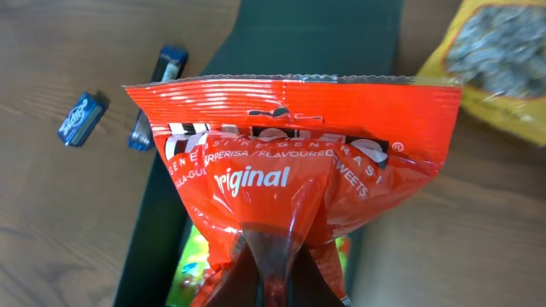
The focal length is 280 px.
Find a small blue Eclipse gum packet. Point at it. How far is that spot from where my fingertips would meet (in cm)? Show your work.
Where the fingertips would meet: at (269, 253), depth ≈ 9.5 cm
Small blue Eclipse gum packet: at (88, 111), depth ≈ 40.2 cm
Forward = object depth − fingertip depth = 40.2 − 9.5 = 30.7 cm
Right of the fingertips ≈ -26.6 cm
Down from the fingertips ≈ -9.5 cm
Distance = √(forward² + right² + down²) = √(30.7² + (-26.6)² + (-9.5)²) = 41.7 cm
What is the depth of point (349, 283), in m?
0.257
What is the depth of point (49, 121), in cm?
46.3
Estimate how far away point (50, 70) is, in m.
0.493
